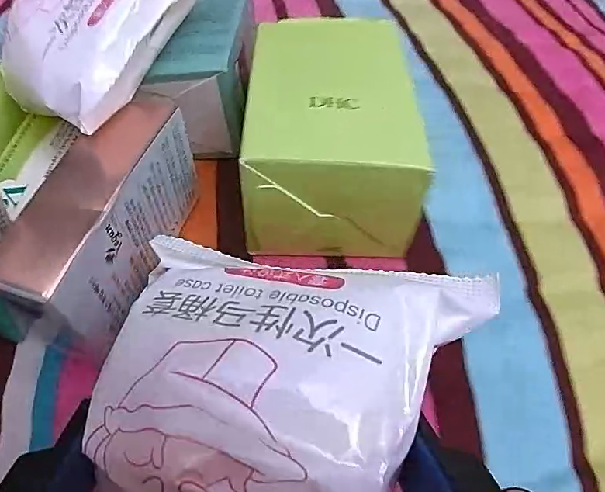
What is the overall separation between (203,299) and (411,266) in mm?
91

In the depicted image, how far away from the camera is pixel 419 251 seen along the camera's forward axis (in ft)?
0.566

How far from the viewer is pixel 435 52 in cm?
25.6

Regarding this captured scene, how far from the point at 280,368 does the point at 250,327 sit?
0.011 meters

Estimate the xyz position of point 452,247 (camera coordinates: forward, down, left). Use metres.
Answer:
(0.173, 0.000, -0.057)

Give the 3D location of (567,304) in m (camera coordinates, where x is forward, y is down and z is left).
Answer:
(0.160, 0.020, -0.101)

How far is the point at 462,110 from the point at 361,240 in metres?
0.108

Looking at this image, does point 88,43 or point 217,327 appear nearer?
point 217,327

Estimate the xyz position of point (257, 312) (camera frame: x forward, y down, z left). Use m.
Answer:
(0.097, 0.014, 0.009)

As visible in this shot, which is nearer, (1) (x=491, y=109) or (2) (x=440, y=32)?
(1) (x=491, y=109)

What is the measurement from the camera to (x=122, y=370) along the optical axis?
9.2cm

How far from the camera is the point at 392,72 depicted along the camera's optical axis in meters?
0.158

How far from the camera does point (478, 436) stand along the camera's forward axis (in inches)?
5.19

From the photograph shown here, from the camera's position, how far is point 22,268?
11.3 cm

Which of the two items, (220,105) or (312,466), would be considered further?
(220,105)

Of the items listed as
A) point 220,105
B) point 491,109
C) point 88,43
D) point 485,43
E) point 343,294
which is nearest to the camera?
point 343,294

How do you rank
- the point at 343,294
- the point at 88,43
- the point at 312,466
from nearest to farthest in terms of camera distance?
the point at 312,466, the point at 343,294, the point at 88,43

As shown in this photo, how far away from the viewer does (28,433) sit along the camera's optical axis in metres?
0.128

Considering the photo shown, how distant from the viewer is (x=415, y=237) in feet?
0.577

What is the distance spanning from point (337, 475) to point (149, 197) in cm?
10.2

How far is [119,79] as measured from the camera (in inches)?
5.58

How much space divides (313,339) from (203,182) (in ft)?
0.381

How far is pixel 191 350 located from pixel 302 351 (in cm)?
2.2
